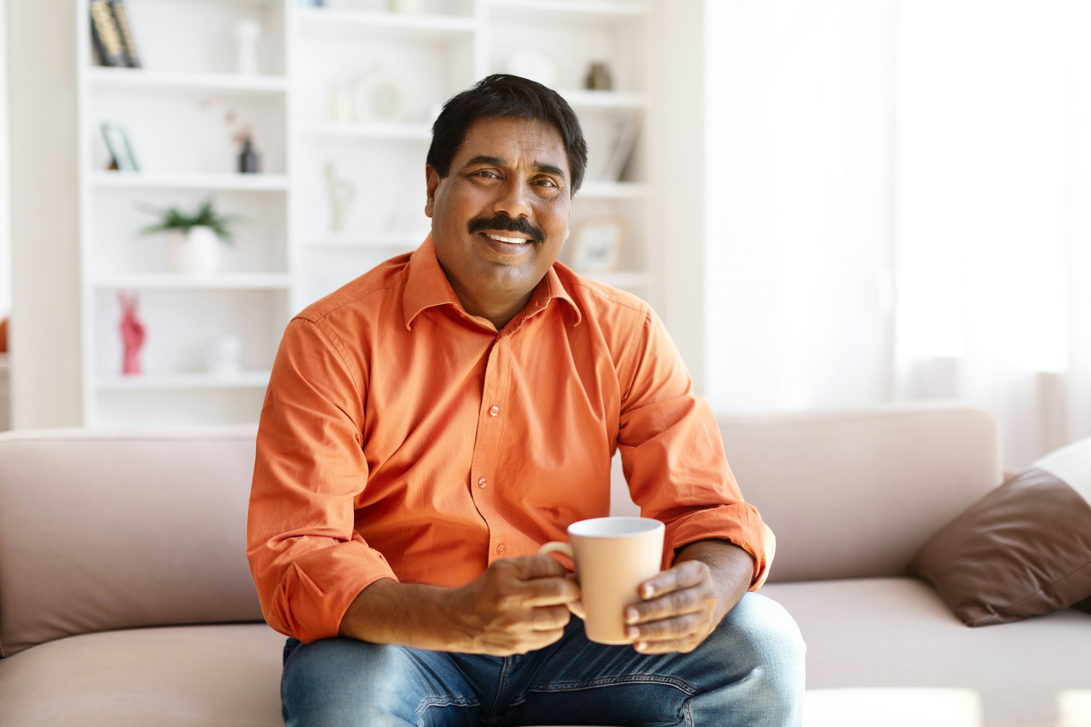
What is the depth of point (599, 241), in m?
4.176
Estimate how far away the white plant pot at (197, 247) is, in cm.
359.2
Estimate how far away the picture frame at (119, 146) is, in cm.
352.1
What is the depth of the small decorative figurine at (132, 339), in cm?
362.3
